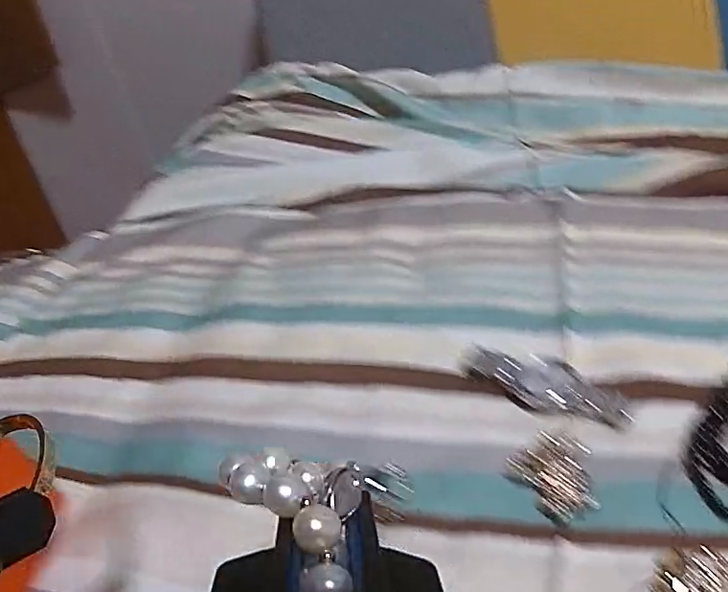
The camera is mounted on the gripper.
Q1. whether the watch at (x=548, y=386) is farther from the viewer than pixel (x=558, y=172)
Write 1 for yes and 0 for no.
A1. 0

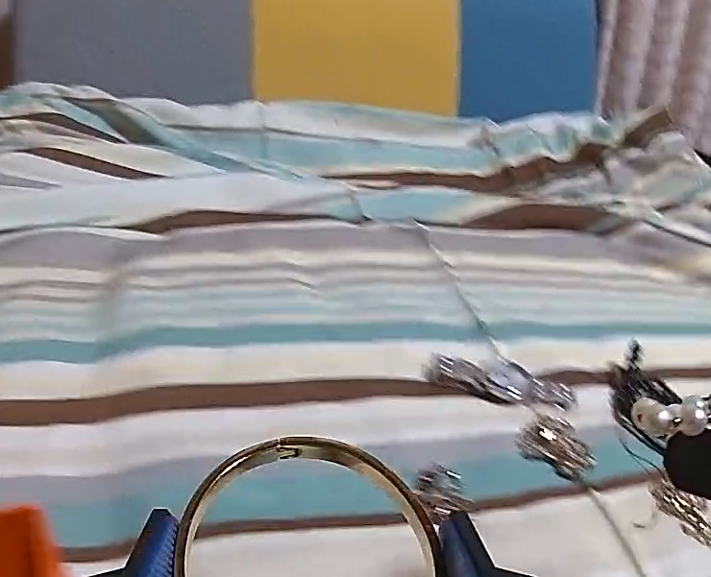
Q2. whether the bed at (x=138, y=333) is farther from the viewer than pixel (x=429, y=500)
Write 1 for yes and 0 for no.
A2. 1

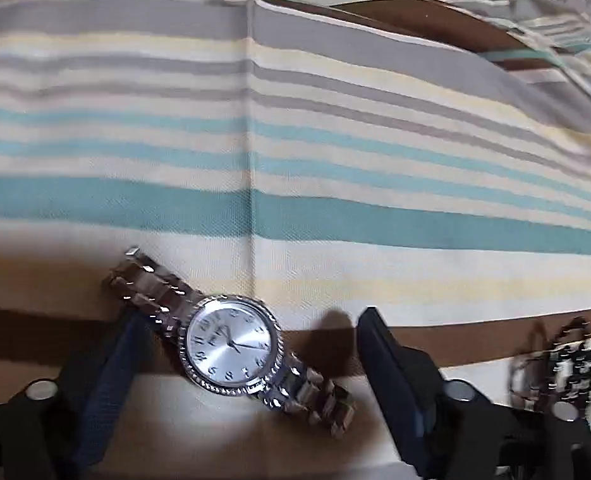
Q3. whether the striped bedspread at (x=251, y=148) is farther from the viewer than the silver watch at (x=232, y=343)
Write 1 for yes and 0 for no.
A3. 1

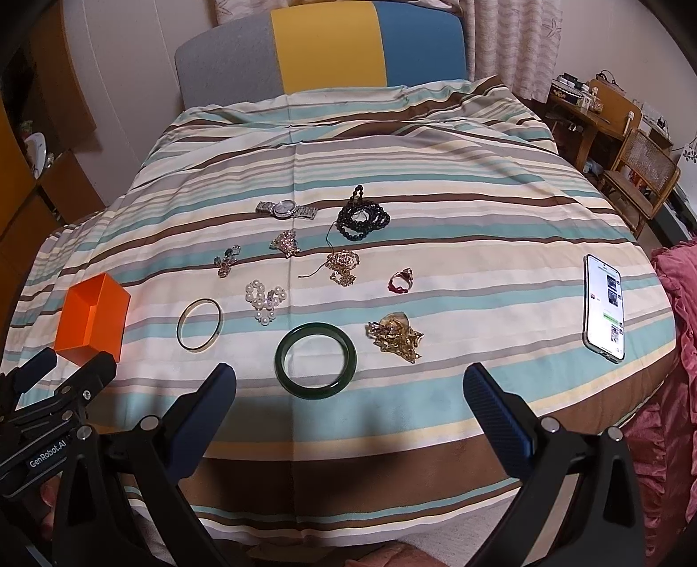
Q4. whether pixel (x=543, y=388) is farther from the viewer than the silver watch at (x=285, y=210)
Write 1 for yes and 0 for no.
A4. 0

